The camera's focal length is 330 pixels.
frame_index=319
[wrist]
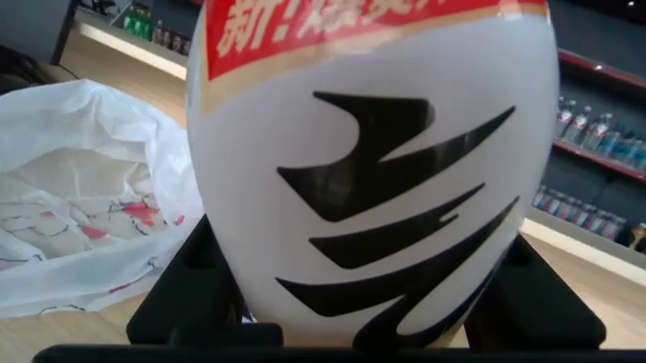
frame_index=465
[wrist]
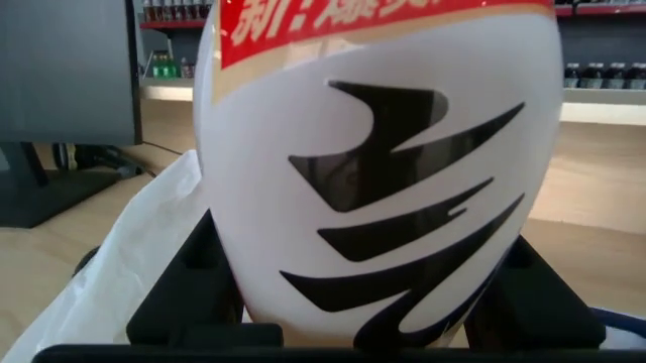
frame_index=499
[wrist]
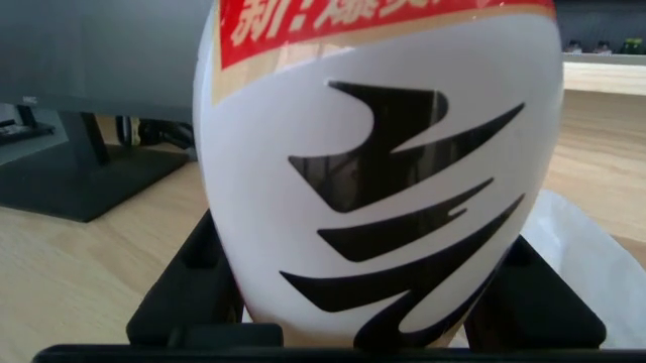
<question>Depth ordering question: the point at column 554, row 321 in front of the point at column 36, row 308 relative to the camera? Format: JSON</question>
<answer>{"answer": true}</answer>
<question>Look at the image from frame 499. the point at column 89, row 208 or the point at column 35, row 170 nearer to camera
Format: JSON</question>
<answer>{"answer": "point at column 89, row 208"}</answer>
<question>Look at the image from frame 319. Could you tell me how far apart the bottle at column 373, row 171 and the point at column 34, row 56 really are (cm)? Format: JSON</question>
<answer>{"answer_cm": 66.9}</answer>
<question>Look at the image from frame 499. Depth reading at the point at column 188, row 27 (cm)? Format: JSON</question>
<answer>{"answer_cm": 32.2}</answer>
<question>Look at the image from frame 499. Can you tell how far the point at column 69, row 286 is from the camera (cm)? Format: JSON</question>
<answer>{"answer_cm": 26.2}</answer>
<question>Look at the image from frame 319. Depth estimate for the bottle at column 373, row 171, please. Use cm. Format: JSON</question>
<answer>{"answer_cm": 5.5}</answer>
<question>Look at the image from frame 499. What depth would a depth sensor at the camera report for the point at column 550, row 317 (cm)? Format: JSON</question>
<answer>{"answer_cm": 6.6}</answer>
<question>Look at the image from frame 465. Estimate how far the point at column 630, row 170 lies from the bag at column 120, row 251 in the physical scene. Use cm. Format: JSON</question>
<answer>{"answer_cm": 55.7}</answer>
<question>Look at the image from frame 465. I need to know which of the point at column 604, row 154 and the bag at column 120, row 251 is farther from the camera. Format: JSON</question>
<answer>{"answer": "point at column 604, row 154"}</answer>
